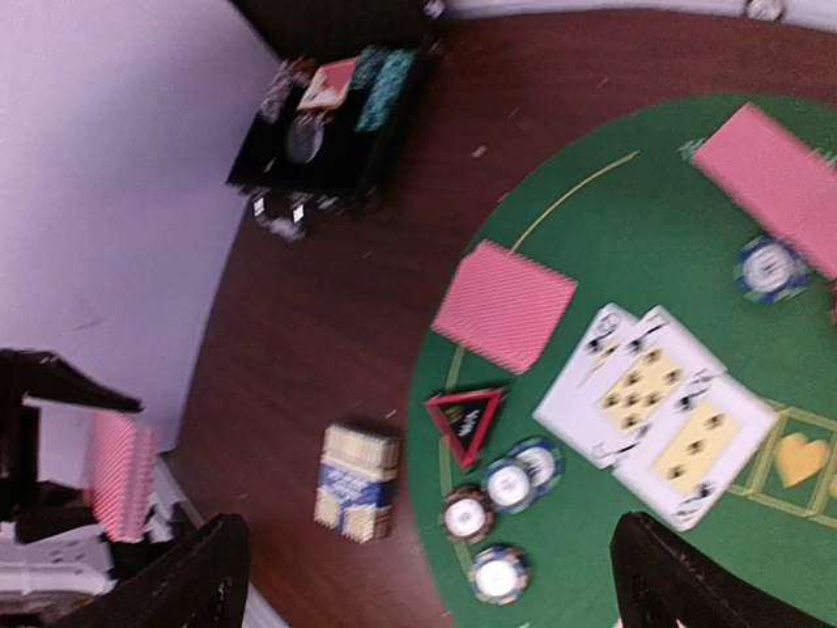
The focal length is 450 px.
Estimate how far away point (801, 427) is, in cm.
19.1
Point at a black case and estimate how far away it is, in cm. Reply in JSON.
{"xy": [327, 32], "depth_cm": 48.3}
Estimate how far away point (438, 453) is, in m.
0.330
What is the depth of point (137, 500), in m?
0.176
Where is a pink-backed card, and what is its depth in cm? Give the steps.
Pixel: (504, 306)
Endpoints: (479, 354), (527, 259)
Apparent span = √((527 − 479)² + (354 − 259)²) = 106 px
Physical span ≈ 7.9 cm
Depth = focal length × physical span ÷ apparent span = 450 × 7.9 ÷ 106 = 33.5 cm
